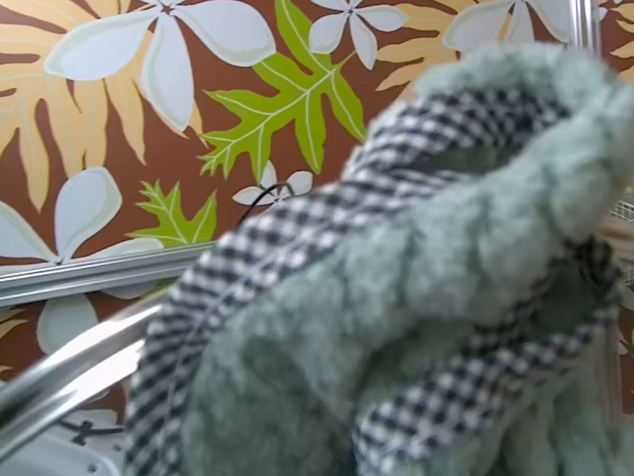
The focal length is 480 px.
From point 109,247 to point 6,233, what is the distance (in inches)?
4.20

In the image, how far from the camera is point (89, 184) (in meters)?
0.62

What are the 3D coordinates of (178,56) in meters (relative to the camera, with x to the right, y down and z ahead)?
(-0.169, -0.212, 0.604)

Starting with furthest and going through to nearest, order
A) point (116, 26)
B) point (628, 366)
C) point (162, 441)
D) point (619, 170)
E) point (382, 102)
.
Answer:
1. point (628, 366)
2. point (382, 102)
3. point (116, 26)
4. point (162, 441)
5. point (619, 170)

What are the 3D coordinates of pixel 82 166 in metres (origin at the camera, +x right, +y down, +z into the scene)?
(-0.274, -0.084, 0.613)

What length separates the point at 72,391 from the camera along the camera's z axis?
0.11m

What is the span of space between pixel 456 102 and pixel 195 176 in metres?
0.59

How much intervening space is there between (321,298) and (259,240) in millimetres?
14

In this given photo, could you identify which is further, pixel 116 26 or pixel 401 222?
pixel 116 26

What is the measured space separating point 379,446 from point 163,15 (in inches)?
24.66

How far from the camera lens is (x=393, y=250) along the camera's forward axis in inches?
2.60

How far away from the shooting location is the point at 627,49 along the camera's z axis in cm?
60.3

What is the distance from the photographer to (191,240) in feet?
2.13

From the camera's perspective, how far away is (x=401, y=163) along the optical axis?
0.07 meters

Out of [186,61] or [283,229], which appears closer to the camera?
[283,229]

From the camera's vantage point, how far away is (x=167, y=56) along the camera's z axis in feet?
1.97

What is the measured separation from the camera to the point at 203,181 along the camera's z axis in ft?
2.09

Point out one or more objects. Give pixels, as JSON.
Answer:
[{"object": "cloth", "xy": [449, 274]}]
